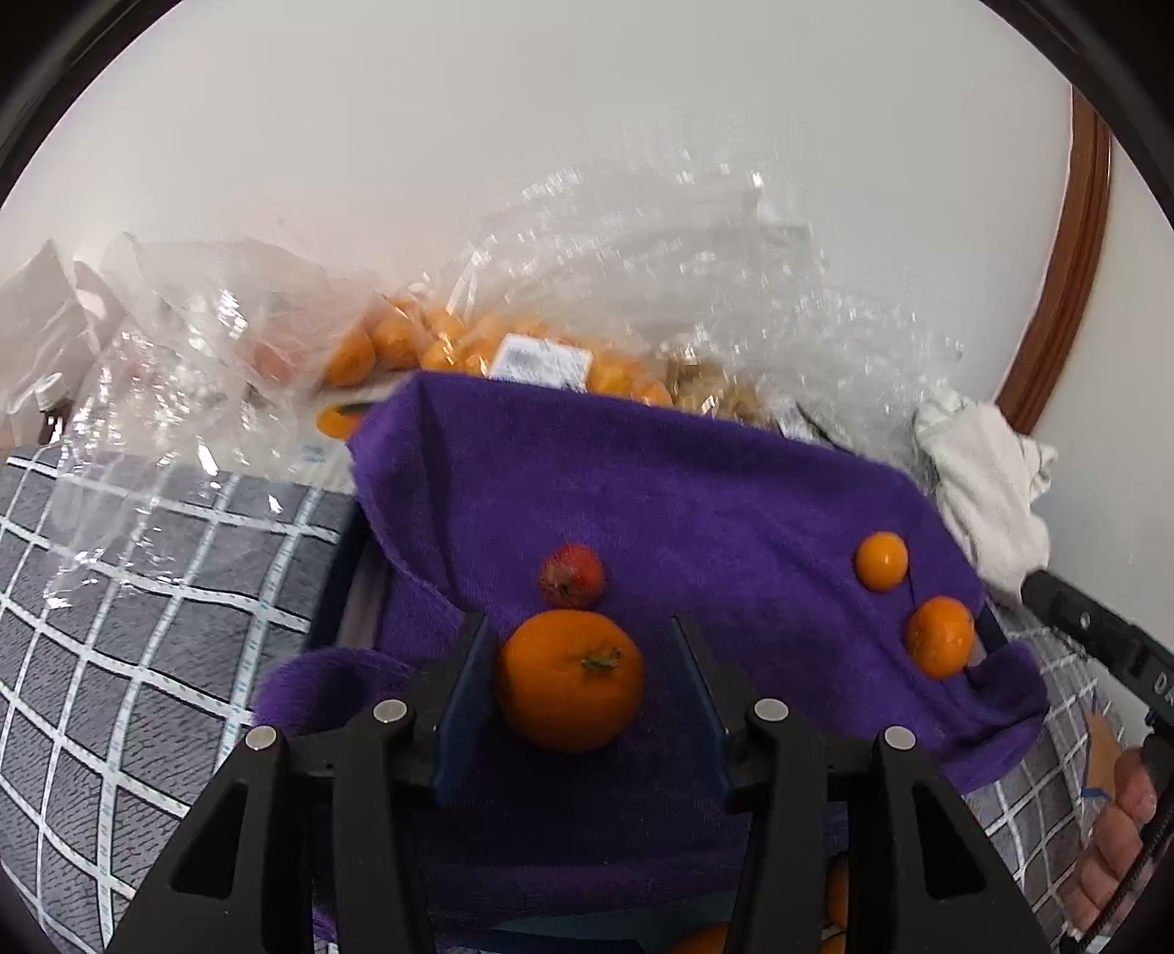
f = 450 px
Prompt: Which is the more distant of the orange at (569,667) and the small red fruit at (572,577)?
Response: the small red fruit

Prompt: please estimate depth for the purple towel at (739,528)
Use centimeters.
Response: 22.3 centimeters

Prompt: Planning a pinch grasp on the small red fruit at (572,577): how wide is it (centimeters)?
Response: 2.4 centimeters

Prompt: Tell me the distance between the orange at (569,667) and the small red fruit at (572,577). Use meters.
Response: 0.047 meters

